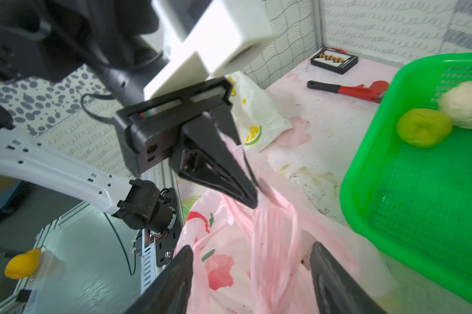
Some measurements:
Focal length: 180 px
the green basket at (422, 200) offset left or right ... 288 mm right
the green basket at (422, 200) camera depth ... 295 mm
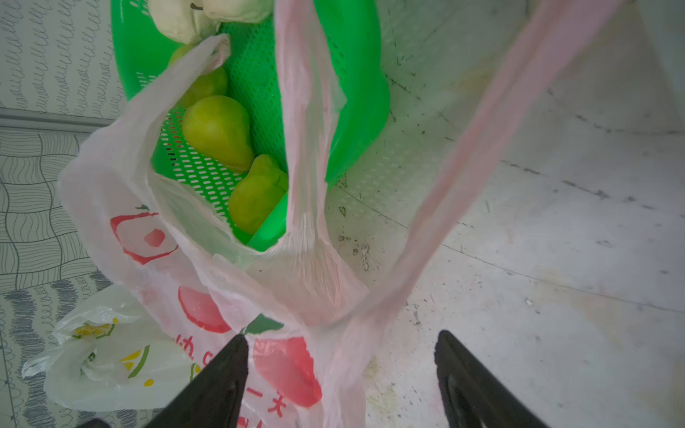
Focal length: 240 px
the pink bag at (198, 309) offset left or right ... 102 mm left
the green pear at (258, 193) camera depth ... 220 mm
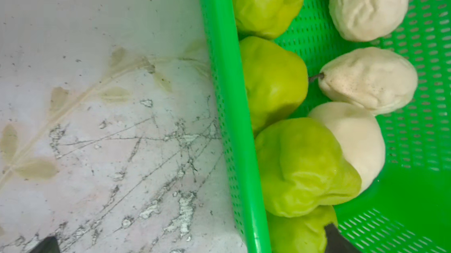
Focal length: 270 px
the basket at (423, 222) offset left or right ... 230 mm right
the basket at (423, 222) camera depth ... 271 mm
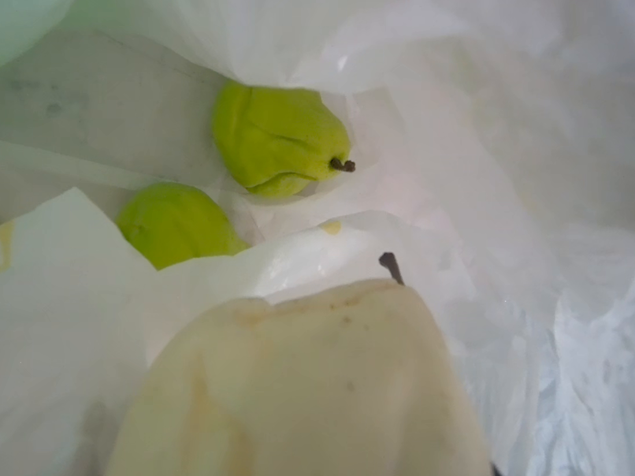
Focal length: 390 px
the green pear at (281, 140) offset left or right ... 11 mm left
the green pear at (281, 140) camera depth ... 209 mm
